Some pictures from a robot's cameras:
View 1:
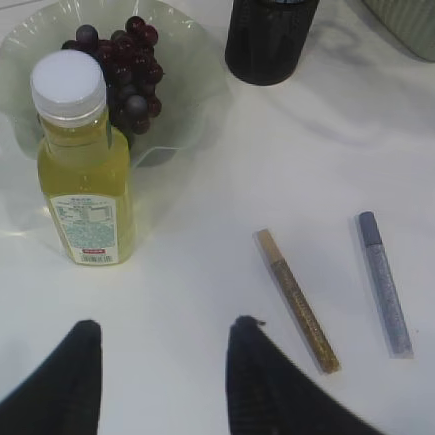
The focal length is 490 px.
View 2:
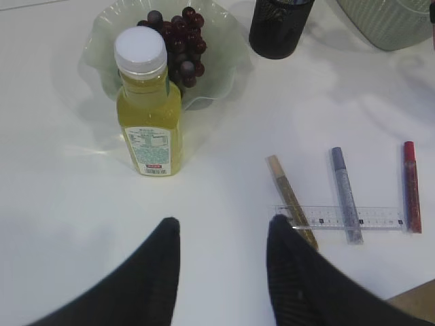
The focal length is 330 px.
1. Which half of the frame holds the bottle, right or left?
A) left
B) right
A
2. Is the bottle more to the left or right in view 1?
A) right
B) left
B
